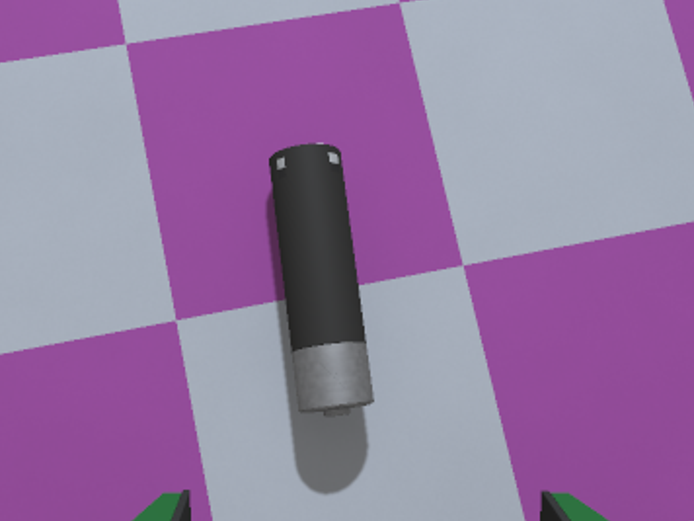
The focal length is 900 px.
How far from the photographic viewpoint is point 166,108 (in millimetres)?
184

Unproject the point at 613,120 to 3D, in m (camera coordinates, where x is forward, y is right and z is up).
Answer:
(0.195, 0.057, 0.030)

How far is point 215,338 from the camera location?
0.175 meters

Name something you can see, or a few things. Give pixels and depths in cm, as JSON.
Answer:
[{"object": "battery", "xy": [320, 280], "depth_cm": 16.5}]

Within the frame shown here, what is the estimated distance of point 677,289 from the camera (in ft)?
0.619

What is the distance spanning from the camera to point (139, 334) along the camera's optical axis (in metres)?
0.173

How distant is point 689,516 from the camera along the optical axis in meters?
0.179

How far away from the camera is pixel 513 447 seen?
6.98 inches

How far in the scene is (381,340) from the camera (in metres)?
0.179

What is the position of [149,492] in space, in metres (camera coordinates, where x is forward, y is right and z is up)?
(0.167, -0.037, -0.044)

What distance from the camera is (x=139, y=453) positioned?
0.552 ft
